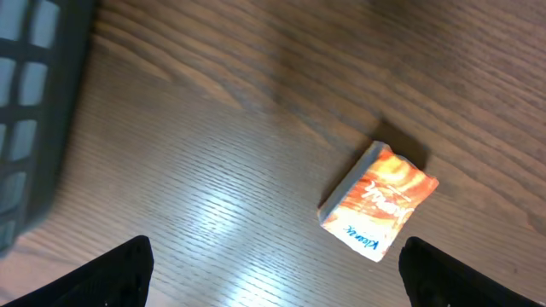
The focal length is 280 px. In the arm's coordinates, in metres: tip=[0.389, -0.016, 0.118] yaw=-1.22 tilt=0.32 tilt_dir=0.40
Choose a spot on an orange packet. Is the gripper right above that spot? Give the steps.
Orange packet: at (368, 207)
Where the gripper would land: (276, 173)
Gap right in the image ~ 0.063 m
Gap up in the image ~ -0.014 m
Image right, in the arm's axes = (cos(yaw), sin(yaw)) = (cos(-1.22), sin(-1.22)) = (0.344, -0.939)
Image up, in the arm's axes = (-sin(yaw), cos(yaw)) = (0.939, 0.344)
Move = gap right * image right + gap up * image up = 0.063 * (0.344, -0.939) + (-0.014) * (0.939, 0.344) = (0.009, -0.064) m
New position = tip + move = (0.389, -0.016) + (0.009, -0.064) = (0.398, -0.080) m
Length of the move = sqrt(0.009**2 + (-0.064)**2) = 0.065 m
Lined up (within 0.02 m)? 0.065 >= 0.02, so no
